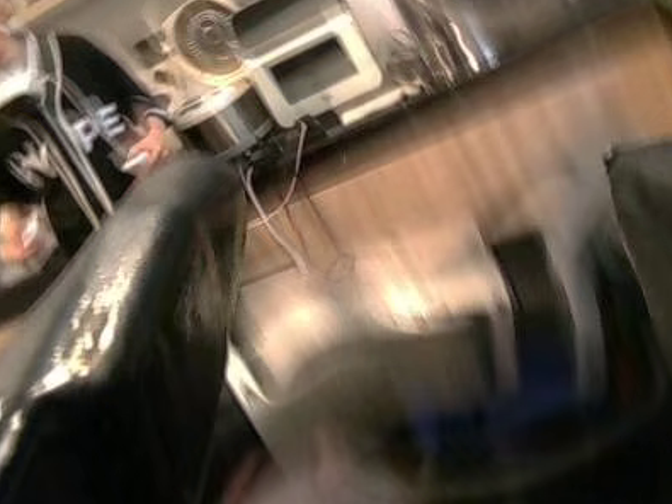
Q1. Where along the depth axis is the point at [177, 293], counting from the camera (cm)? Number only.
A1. 7

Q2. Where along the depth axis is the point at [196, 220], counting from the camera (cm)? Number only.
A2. 8

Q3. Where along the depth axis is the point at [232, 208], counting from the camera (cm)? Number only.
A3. 9

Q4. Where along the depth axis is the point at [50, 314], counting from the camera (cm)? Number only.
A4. 7

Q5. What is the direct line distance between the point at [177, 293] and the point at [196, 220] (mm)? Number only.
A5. 11

